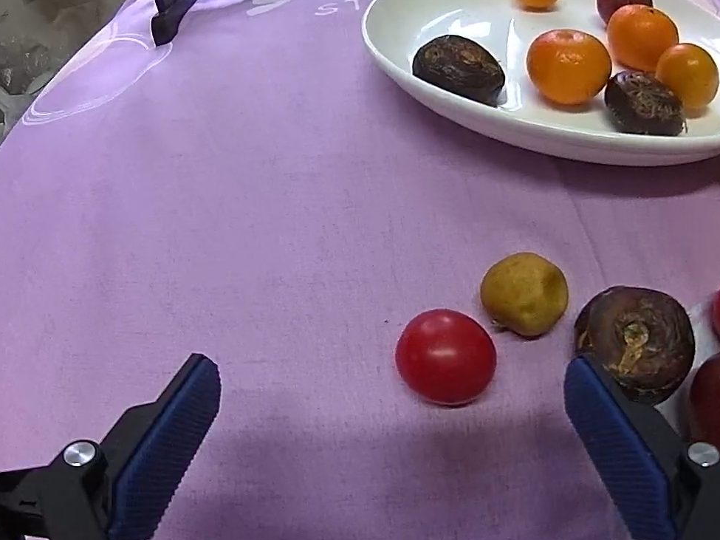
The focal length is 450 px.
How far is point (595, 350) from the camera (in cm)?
12.5
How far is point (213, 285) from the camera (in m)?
0.173
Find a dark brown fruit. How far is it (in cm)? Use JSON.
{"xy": [637, 332], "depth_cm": 12.4}
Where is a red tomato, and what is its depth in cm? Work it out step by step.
Position in the image: (444, 356)
Edges: (401, 334), (490, 379)
Size in the image = sqrt((490 - 401)**2 + (379 - 334)**2) = 100 px
Real size ~ 3.0 cm
Depth = focal length * real size / size in the image = 450 * 3.0 / 100 = 13.5 cm
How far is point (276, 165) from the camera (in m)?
0.216
